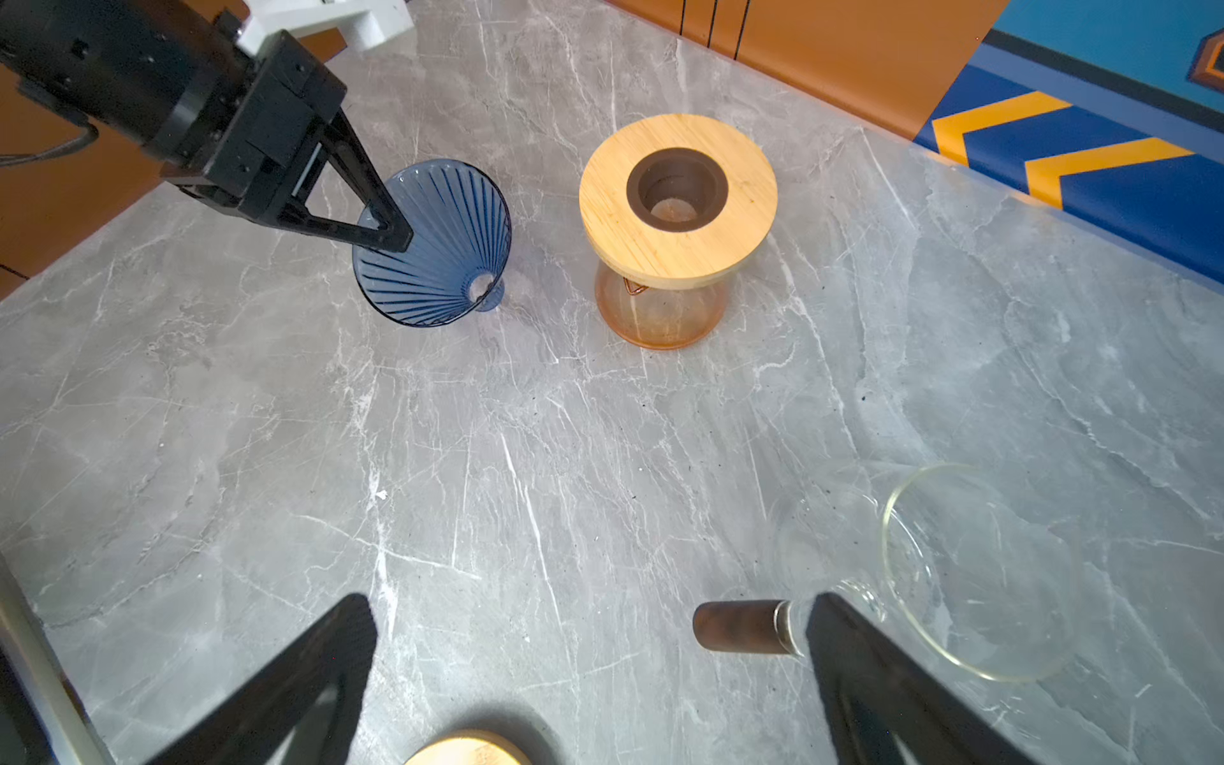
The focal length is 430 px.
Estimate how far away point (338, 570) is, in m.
0.29
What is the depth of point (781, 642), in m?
0.19
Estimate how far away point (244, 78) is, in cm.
17.8
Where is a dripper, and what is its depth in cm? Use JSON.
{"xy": [676, 192], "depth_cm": 27.9}
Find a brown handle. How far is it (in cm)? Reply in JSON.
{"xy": [741, 625], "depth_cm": 20.3}
